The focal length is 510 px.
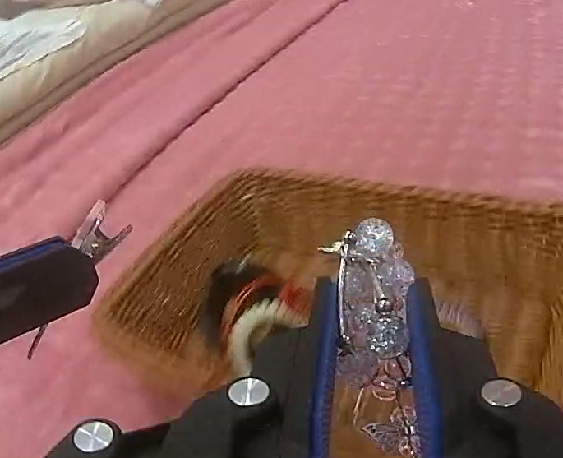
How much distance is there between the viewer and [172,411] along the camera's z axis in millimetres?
313

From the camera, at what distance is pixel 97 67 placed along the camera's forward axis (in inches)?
29.71

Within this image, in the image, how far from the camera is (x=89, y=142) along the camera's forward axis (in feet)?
2.087

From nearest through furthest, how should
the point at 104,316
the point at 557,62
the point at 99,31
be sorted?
the point at 104,316 → the point at 557,62 → the point at 99,31

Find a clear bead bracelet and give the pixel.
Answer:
(377, 298)

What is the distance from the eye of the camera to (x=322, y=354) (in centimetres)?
9.6

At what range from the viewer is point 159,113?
66.1 centimetres

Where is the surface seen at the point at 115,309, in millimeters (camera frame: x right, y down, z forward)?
(-109, 53, 315)

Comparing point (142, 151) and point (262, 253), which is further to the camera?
point (142, 151)

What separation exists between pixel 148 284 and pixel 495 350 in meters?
0.227

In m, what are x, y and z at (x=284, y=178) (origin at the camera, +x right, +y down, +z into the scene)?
(0.002, -0.039, 0.389)

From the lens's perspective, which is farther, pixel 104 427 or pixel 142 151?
pixel 142 151

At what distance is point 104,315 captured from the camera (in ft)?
1.013

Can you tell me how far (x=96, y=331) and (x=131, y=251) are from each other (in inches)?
6.46

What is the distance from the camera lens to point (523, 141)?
0.447m

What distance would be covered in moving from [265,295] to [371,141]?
26.8 cm

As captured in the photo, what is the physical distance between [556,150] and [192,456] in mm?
456

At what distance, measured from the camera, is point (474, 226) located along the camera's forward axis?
1.028ft
